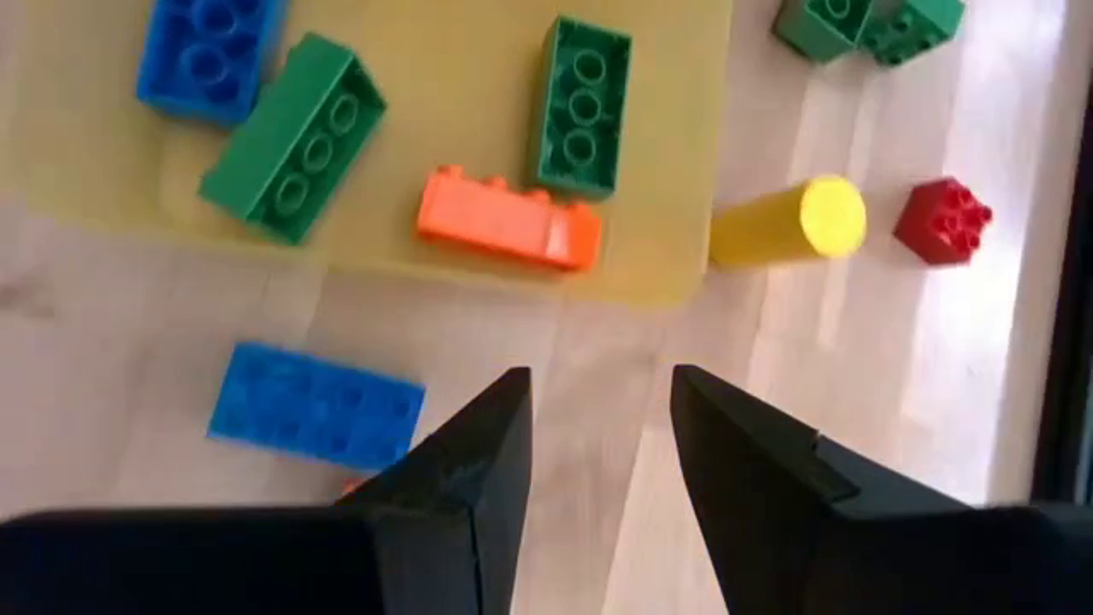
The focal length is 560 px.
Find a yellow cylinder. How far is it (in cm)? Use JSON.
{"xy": [786, 224], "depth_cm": 20.3}
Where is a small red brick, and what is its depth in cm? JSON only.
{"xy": [940, 219], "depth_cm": 26.5}
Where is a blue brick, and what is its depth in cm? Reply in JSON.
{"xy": [207, 57], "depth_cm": 17.7}
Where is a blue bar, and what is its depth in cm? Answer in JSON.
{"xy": [316, 407], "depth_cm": 18.4}
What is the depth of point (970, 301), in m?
0.298
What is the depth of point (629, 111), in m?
0.242
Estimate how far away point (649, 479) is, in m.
0.241
